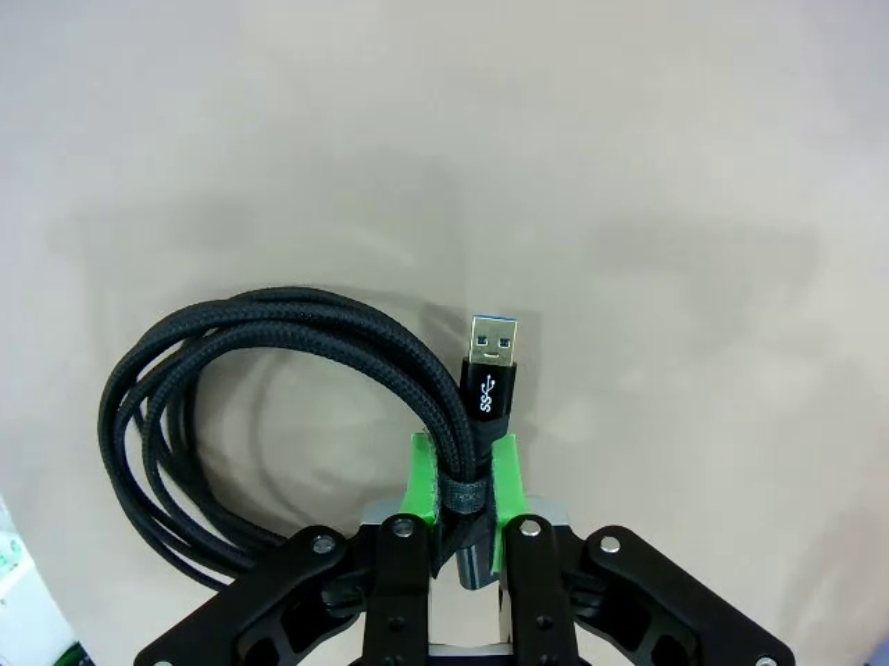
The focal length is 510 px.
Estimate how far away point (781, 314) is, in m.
0.15
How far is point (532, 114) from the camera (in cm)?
13.3
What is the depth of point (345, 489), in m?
0.18
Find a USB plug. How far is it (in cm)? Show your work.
Position in the image: (495, 357)
Edge pixels: (481, 421), (497, 317)
Apparent size = √((497 - 481)² + (421 - 317)²) = 105 px
Physical size ≈ 2.9 cm
Depth = focal length · physical size / apparent size = 510 · 2.9 / 105 = 14.1 cm
